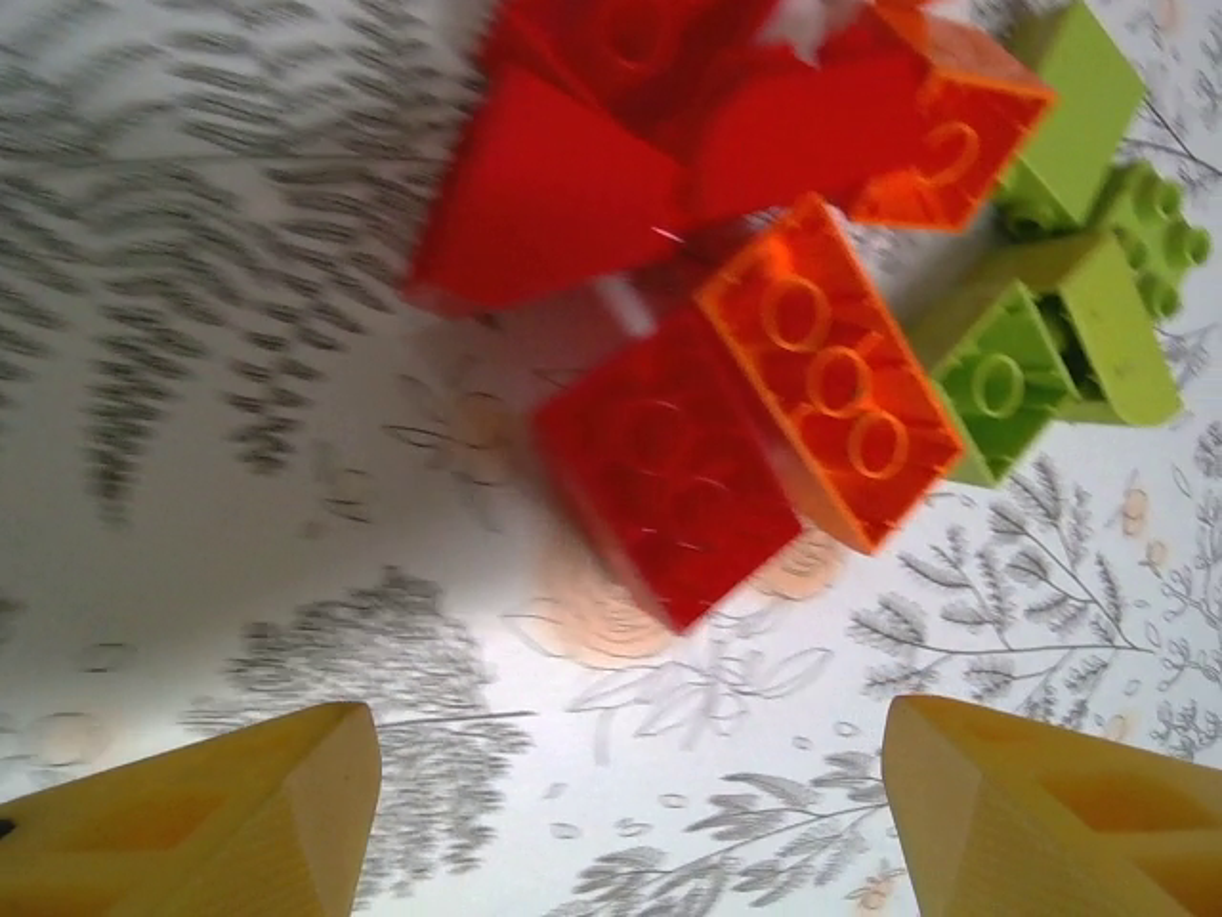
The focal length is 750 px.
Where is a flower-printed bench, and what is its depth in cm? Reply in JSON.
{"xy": [231, 383], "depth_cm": 11.8}
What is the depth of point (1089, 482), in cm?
20.5
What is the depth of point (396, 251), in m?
0.13
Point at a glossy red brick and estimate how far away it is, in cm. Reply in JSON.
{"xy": [669, 480], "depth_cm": 12.7}
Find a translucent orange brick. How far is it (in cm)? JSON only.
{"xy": [841, 373], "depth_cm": 14.1}
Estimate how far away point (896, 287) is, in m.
0.17
